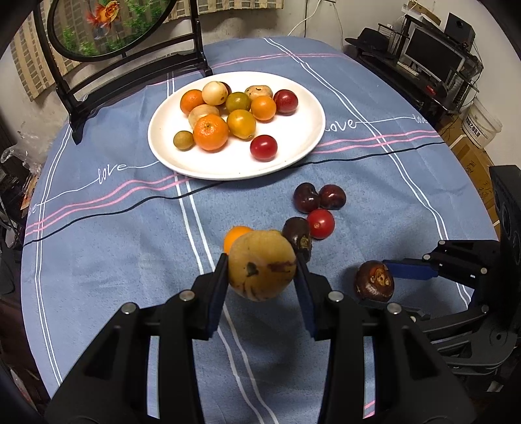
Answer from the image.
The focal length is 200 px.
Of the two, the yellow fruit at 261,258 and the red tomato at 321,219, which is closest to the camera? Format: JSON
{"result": "yellow fruit"}
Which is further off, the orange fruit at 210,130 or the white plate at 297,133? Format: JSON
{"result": "white plate"}
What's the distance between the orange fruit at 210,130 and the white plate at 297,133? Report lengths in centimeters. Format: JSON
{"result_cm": 12.1}
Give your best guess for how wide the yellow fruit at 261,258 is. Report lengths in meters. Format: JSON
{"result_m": 0.037}
